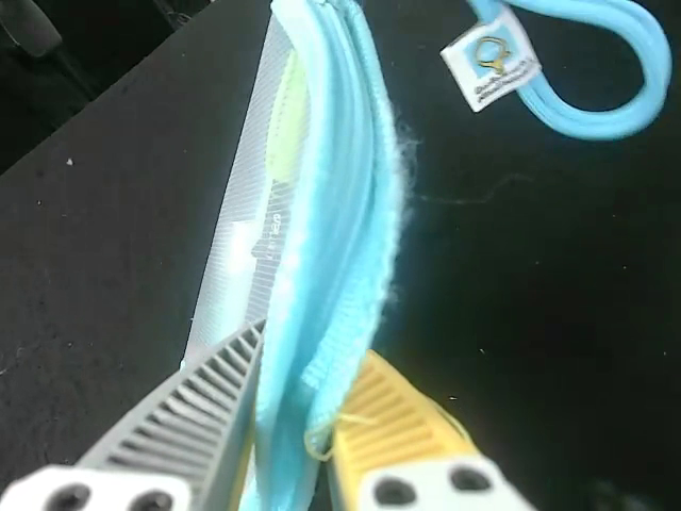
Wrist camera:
1. What distance separates point (540,192) from the camera?
(1) 0.28 m
(2) 0.42 m
(3) 0.19 m
(1) 0.28 m
2. How far does point (676,468) sit from point (635,176)?
(1) 0.32 m
(2) 0.15 m
(2) 0.15 m
3. How far from point (642,315) is point (628,162)?
(1) 0.06 m
(2) 0.09 m
(2) 0.09 m
4. Determine the distance from point (561,174) to point (83,431).
(1) 0.20 m
(2) 1.00 m
(3) 0.34 m
(4) 0.59 m
(3) 0.34 m
